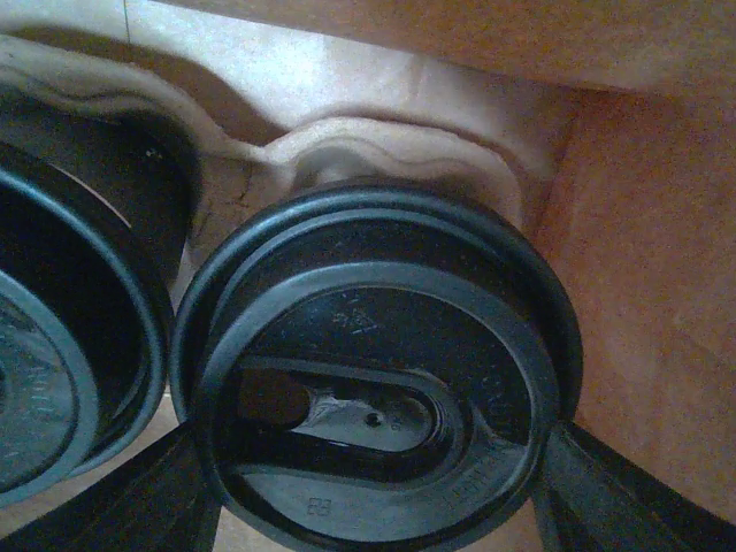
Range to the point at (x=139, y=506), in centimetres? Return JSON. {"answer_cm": 6.8}
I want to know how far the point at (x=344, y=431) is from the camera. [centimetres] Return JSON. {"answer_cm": 9.1}
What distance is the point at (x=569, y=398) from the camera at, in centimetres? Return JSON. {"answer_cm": 9.5}
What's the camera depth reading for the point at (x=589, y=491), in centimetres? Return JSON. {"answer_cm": 7.3}
